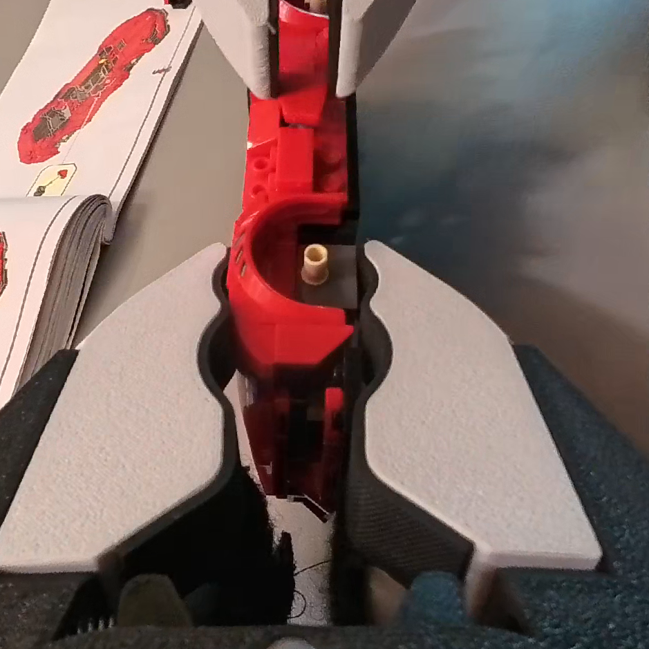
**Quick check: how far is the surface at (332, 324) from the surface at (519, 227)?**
approximately 0.095 m

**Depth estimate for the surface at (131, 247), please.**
approximately 0.219 m

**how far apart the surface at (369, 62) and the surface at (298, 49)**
approximately 0.027 m

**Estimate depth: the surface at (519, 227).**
approximately 0.173 m

